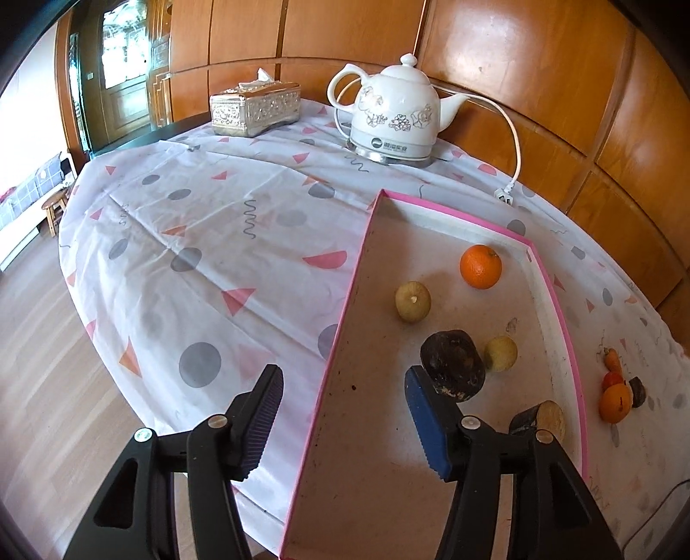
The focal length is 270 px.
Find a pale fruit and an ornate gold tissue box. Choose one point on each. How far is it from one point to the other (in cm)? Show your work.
Pale fruit: at (413, 298), depth ≈ 17.5 cm
Ornate gold tissue box: at (245, 110), depth ≈ 37.4 cm
Gap across the image ≈ 41.9 cm
Depth gap = 37.4 - 17.5 = 19.9 cm
Total distance = sqrt(gap across the image^2 + depth gap^2) = sqrt(41.9^2 + 19.9^2) = 46.4 cm
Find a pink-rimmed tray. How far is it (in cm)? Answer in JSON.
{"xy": [367, 496], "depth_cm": 11.2}
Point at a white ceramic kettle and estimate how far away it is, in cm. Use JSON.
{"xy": [399, 111], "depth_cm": 31.8}
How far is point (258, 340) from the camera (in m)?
0.17
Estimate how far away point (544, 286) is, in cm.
21.1
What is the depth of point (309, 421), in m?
0.14
